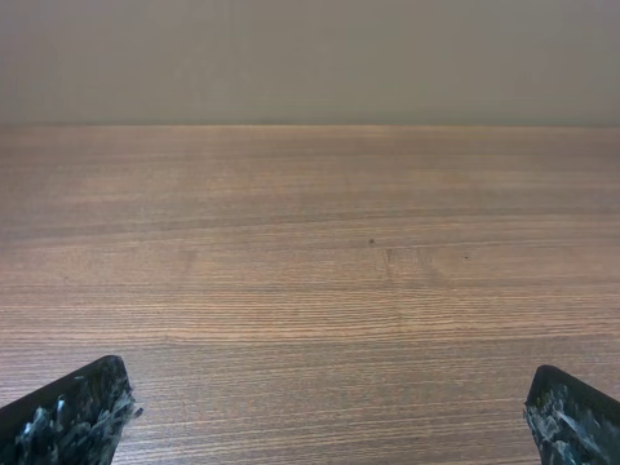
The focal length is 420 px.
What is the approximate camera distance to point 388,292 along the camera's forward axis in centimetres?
32.3

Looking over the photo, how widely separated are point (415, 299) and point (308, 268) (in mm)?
90

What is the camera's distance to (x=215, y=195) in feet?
1.449

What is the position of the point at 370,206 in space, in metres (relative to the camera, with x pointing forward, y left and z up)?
(0.423, -0.062, 0.027)

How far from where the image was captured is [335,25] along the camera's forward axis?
53.0cm

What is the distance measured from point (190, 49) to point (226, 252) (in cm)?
32.2

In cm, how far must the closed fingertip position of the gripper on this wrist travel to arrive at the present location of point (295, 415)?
16.6

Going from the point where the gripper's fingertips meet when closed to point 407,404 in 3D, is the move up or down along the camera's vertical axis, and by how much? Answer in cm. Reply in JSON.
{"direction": "down", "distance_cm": 6.9}

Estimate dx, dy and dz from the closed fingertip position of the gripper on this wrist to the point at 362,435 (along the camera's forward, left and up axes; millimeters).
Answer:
(138, -25, -80)

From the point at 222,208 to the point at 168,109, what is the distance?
0.825 feet

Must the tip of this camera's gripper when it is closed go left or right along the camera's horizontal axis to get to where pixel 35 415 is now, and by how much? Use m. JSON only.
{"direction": "left", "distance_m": 0.049}

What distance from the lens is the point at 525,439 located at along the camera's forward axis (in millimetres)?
227

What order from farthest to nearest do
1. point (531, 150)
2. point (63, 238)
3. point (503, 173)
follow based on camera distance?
point (531, 150) → point (503, 173) → point (63, 238)

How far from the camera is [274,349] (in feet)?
0.925

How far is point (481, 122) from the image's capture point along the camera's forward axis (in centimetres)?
60.5

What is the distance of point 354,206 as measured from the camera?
0.424m

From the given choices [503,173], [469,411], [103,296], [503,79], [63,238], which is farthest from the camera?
[503,79]

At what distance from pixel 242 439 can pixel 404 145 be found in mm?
413

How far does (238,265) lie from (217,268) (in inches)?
0.66

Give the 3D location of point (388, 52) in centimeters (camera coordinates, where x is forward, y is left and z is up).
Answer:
(54.9, -10.4, 23.9)

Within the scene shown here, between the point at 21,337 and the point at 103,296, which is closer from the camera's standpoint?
the point at 21,337

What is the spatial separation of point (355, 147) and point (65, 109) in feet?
1.321

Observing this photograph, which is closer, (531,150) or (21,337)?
(21,337)

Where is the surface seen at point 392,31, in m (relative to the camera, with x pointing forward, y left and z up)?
(0.534, -0.107, 0.260)

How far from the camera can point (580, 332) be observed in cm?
28.8

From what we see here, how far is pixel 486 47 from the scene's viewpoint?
54.4cm

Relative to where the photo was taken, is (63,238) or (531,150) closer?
(63,238)
